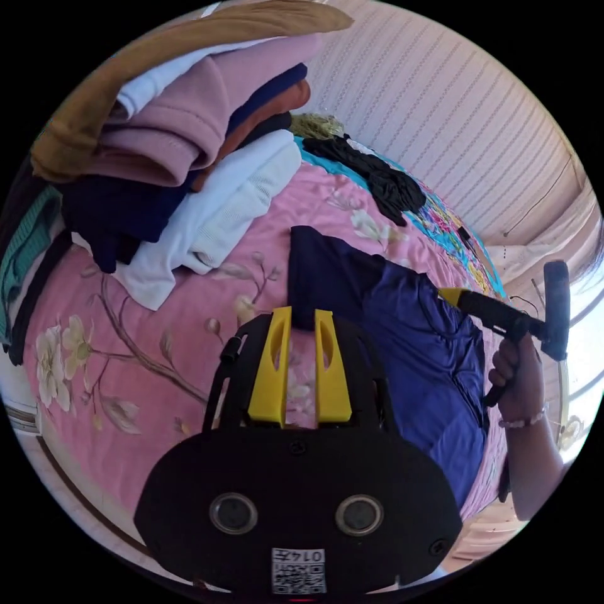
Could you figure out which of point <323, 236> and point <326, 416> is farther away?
point <323, 236>
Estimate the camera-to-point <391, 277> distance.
29.0 centimeters
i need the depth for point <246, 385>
7.0 centimeters
